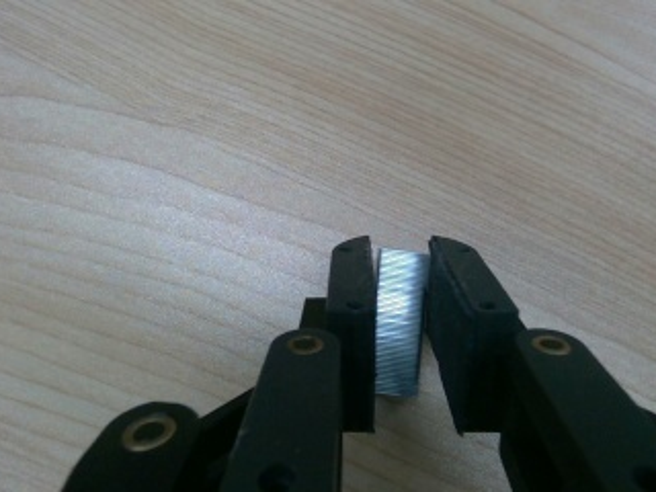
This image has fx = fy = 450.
1. distance camera the point at 613,281
11.5 cm
2. Estimate the distance from the camera to the point at 443,242.
9.1 cm
3. How much distance separates the camera from the point at 640,146?
12.5 cm
4. How far apart, point to point, are the point at 640,146 and the point at 613,281?
4.4 cm
5. Of the two, the point at 468,60 and the point at 445,462, which one is farther back?
the point at 468,60
